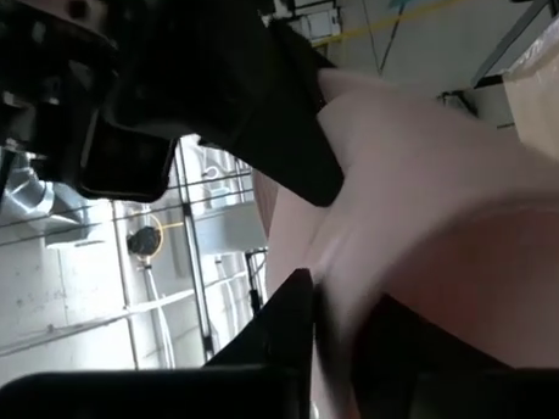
What distance separates point <27, 199> from the camera? [m] A rough figure will do. Number only.
Answer:
2.0
What depth does the camera see point <218, 210> at? [m] A rough figure will do. Number only.
Answer:
3.6
Depth check: is point <323, 67> in front of point <18, 262> from the camera's point of view? Reply YES or NO.
Answer:
YES.
Tell me the distance from the viewpoint to point <420, 49>. [m] A rough figure will do. Number only.
Answer:
3.2
Tell me: point <80, 177> or point <255, 80>, which is nearer the camera?
Answer:
point <255, 80>
Measure point <420, 49> to point <18, 262>, straight line. [m] A rough figure will do. Number only.
Answer:
3.3
